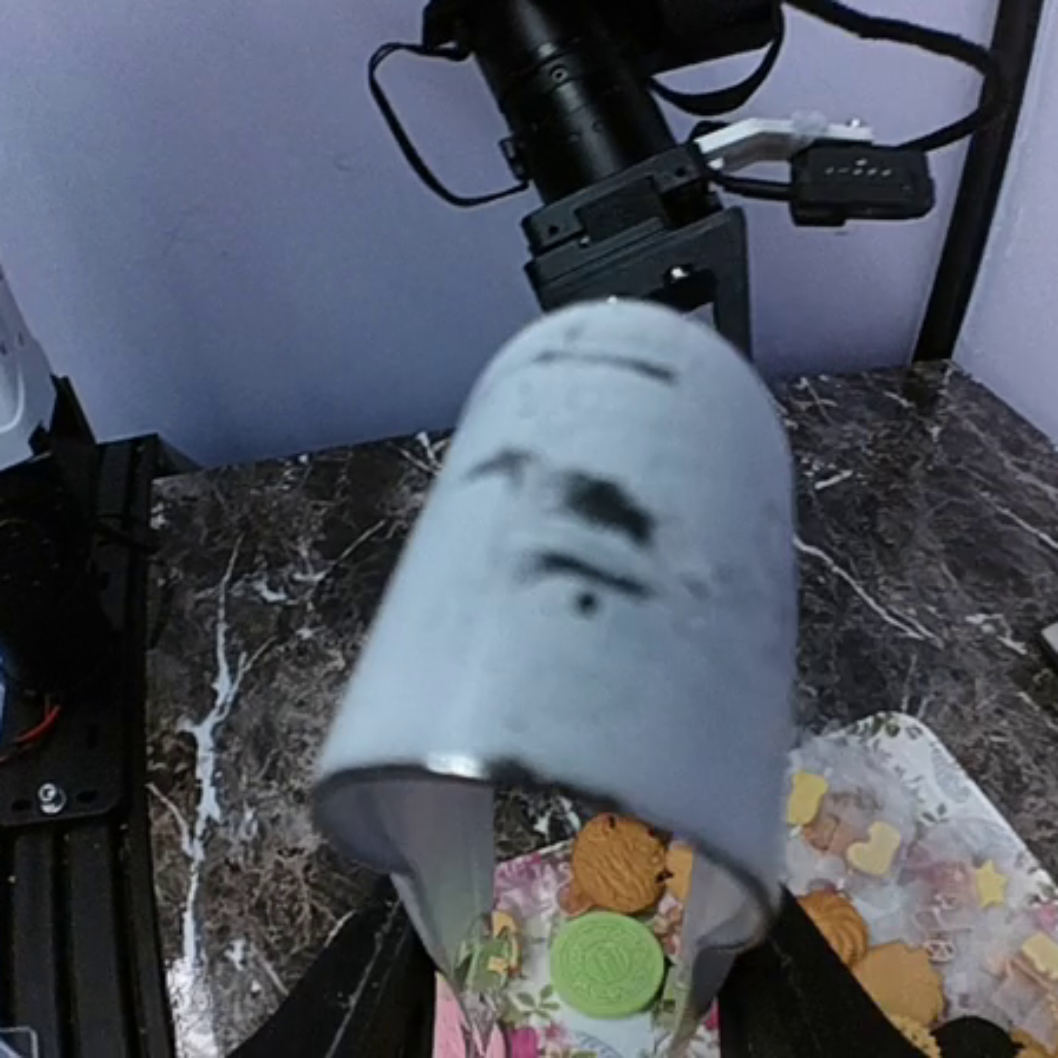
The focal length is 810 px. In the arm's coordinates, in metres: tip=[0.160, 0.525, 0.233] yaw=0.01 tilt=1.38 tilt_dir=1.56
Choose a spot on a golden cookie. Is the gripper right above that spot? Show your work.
Golden cookie: pixel (615, 856)
Going straight down, the gripper lands at: (578, 904)
Offset right in the picture ≈ 0.032 m
Offset up in the picture ≈ 0.112 m
Picture right, in the arm's axes = (cos(yaw), sin(yaw)) = (cos(0.01), sin(0.01)) = (1.000, 0.010)
Picture up, in the arm's axes = (-sin(yaw), cos(yaw)) = (-0.010, 1.000)
Move = offset right × picture right + offset up × picture up = 0.032 × (1.000, 0.010) + 0.112 × (-0.010, 1.000) = (0.031, 0.112) m
Goal = tip + move = (0.160, 0.525) + (0.031, 0.112) = (0.191, 0.637) m
Length of the move = √(0.031² + 0.112²) = 0.116 m
Lined up (within 0.02 m)? 0.116 ≥ 0.02, so no
